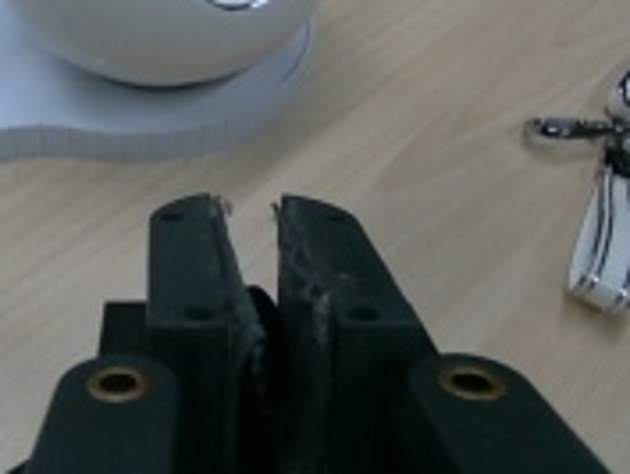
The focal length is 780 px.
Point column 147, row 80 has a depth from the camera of 27.2 centimeters.
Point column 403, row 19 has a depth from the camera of 38.2 centimeters.
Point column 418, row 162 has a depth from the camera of 32.0 centimeters.
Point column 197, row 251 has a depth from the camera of 8.8 centimeters.
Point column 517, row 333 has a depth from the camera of 27.7 centimeters.
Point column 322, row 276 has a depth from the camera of 8.4 centimeters.
